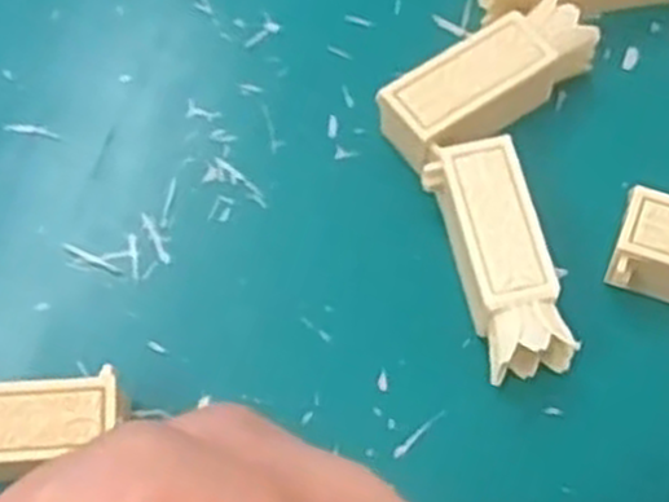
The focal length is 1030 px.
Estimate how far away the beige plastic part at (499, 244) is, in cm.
26.8
